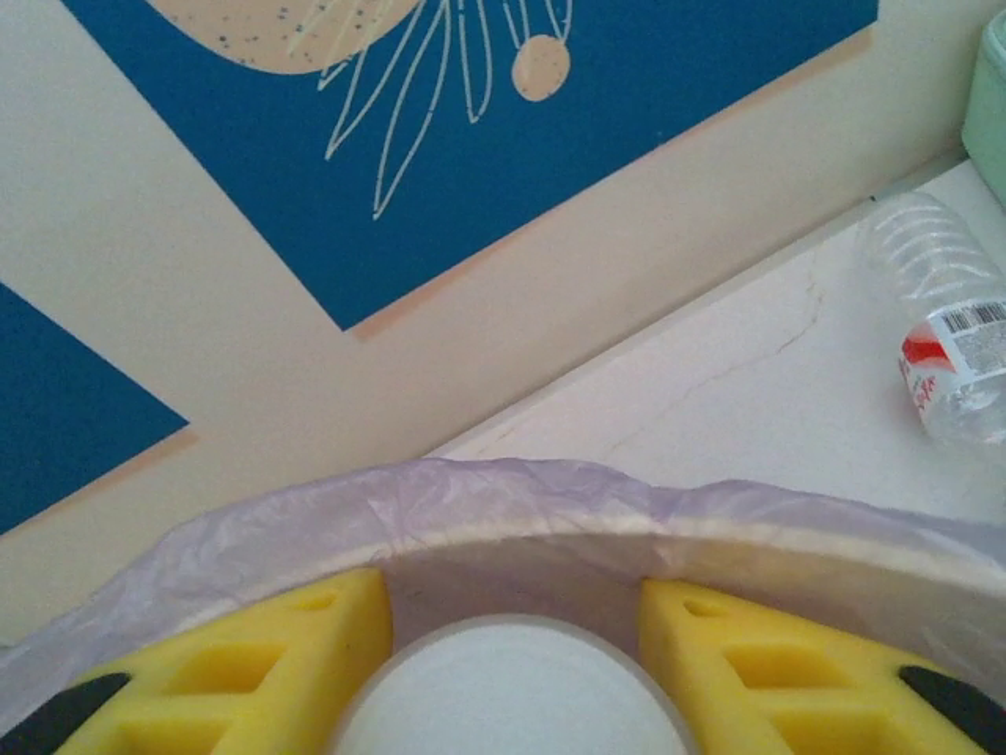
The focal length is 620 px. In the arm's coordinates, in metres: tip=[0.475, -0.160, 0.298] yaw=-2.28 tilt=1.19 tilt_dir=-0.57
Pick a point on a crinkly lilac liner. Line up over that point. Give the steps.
Crinkly lilac liner: at (519, 504)
Where the gripper would land: (514, 606)
Error right in the picture ≈ 0.008 m
Error up in the picture ≈ 0.006 m
Picture right, in the arm's axes = (cos(yaw), sin(yaw)) = (cos(-2.28), sin(-2.28)) = (-0.651, -0.759)
Picture up, in the arm's axes = (-sin(yaw), cos(yaw)) = (0.759, -0.651)
Move = error right × picture right + error up × picture up = 0.008 × (-0.651, -0.759) + 0.006 × (0.759, -0.651) = (-0.001, -0.010) m
Goal = tip + move = (0.475, -0.160) + (-0.001, -0.010) = (0.474, -0.170) m
Distance to move = √((-0.001)² + (-0.010)²) = 0.010 m
Lined up before the move (within 0.02 m)? 0.010 < 0.02, so yes
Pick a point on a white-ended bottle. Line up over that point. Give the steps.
White-ended bottle: at (511, 692)
Where the gripper would land: (514, 606)
Error right in the picture ≈ 0.008 m
Error up in the picture ≈ -0.018 m
Picture right, in the arm's axes = (cos(yaw), sin(yaw)) = (cos(-2.28), sin(-2.28)) = (-0.651, -0.759)
Picture up, in the arm's axes = (-sin(yaw), cos(yaw)) = (0.759, -0.651)
Move = error right × picture right + error up × picture up = 0.008 × (-0.651, -0.759) + (-0.018) × (0.759, -0.651) = (-0.019, 0.006) m
Goal = tip + move = (0.475, -0.160) + (-0.019, 0.006) = (0.456, -0.154) m
Distance to move = √((-0.019)² + 0.006²) = 0.01992 m
Lined up before the move (within 0.02 m)? 0.01992 < 0.02, so yes
